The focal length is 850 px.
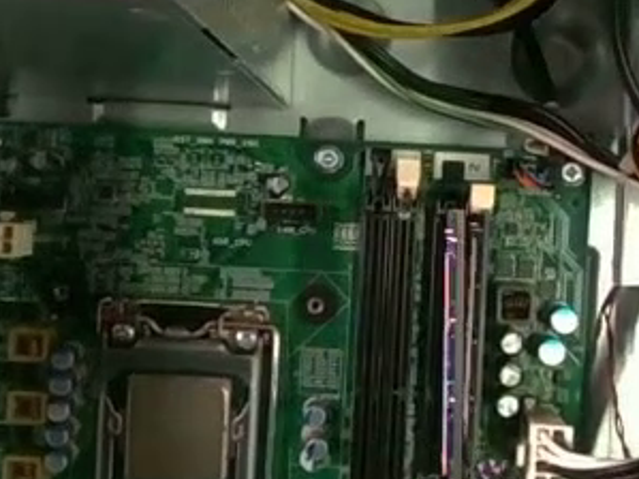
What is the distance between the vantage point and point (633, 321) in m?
0.263

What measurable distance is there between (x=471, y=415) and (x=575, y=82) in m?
0.107

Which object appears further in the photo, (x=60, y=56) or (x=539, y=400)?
(x=539, y=400)

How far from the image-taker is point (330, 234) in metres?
0.254

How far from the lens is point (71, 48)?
0.545ft

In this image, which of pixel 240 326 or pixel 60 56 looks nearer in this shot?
pixel 60 56

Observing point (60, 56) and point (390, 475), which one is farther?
point (390, 475)

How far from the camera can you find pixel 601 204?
0.839ft

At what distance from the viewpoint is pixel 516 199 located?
250mm

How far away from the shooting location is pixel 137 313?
0.256 metres

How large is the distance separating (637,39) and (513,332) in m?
0.098

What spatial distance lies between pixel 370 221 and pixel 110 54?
99 millimetres

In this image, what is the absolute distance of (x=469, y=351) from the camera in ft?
0.804

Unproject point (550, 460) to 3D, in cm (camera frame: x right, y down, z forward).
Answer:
(6.2, 5.9, 22.5)

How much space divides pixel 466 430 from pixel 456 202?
0.067m

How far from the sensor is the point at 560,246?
249mm

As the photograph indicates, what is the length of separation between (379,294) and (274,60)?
0.074 meters

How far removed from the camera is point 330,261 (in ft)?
0.837

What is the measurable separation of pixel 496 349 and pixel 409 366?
26mm

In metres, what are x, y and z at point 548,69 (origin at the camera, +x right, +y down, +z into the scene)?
(0.071, -0.053, 0.256)

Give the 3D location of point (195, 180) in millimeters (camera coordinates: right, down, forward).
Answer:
(-36, -18, 257)
